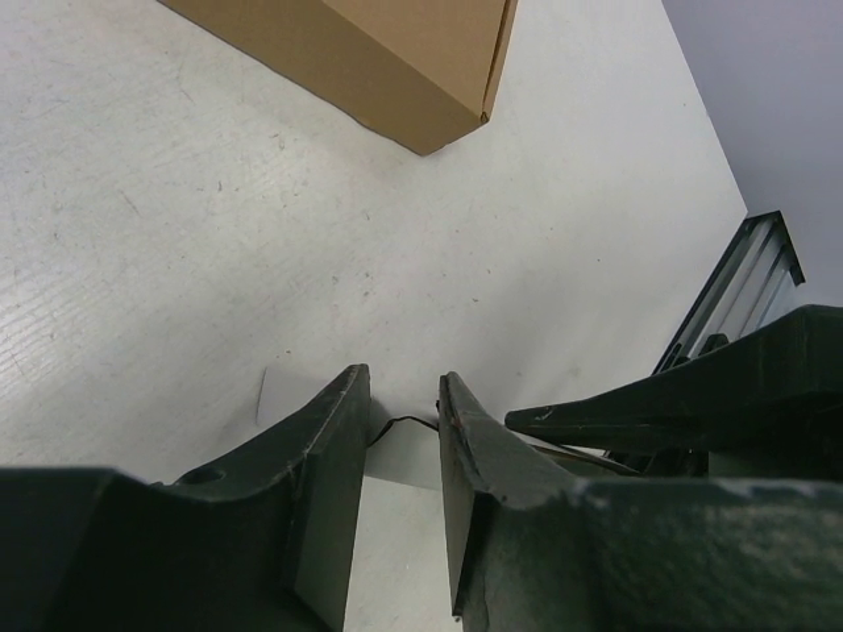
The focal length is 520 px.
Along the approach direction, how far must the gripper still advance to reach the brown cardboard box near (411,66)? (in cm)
roughly 14 cm
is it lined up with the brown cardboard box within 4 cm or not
yes
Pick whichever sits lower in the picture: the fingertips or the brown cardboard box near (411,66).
the fingertips
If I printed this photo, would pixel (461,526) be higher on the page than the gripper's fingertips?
no
